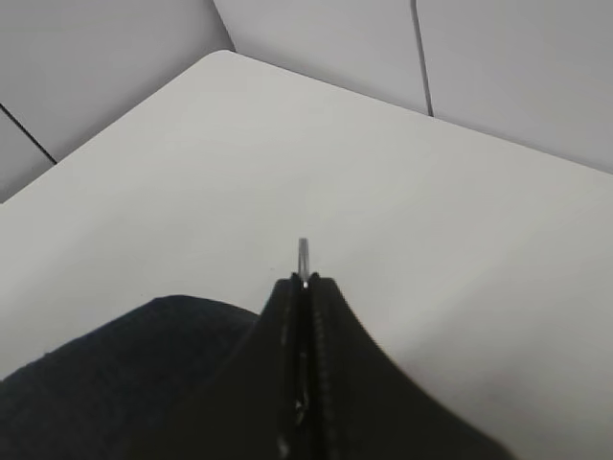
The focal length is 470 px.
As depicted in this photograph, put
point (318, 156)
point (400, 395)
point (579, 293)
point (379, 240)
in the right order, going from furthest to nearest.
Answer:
1. point (318, 156)
2. point (379, 240)
3. point (579, 293)
4. point (400, 395)

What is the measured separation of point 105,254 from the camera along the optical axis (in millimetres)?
492

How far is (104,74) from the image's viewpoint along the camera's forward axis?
2.226 feet

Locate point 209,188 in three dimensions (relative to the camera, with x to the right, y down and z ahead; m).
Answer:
(-0.107, -0.026, 0.507)

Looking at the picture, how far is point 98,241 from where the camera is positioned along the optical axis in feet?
1.681

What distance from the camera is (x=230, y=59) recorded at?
706 mm

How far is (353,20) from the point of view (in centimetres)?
47.0

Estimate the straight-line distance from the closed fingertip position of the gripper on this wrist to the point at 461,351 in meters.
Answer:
0.208

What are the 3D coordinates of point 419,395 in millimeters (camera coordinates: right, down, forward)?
(17, 27, 71)

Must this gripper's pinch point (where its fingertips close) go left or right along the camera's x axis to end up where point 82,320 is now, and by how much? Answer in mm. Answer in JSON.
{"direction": "left", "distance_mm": 207}

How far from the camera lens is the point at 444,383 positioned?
0.933 feet

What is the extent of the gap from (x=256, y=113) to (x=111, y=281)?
10.06 inches

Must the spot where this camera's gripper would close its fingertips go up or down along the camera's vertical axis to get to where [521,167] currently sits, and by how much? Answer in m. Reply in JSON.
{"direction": "up", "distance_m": 0.062}

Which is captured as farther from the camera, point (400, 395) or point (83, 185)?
point (83, 185)

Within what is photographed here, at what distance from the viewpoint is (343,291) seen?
35.6cm

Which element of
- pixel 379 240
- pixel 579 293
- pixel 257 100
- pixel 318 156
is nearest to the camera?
pixel 579 293

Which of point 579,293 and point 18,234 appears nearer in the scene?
point 579,293

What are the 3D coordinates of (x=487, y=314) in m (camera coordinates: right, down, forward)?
(0.115, 0.066, 0.305)

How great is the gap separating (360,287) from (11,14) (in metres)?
0.550

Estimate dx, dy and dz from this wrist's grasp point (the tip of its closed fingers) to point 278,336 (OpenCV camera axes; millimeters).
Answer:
(-5, -2, -33)

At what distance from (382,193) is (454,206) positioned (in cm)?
6.4

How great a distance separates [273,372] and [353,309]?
271mm

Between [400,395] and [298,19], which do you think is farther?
[298,19]

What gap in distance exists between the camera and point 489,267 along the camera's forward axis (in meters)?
0.327

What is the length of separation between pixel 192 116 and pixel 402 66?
0.301 meters

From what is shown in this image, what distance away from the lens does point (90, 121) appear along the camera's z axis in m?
0.694

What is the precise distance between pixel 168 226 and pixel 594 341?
0.380 m
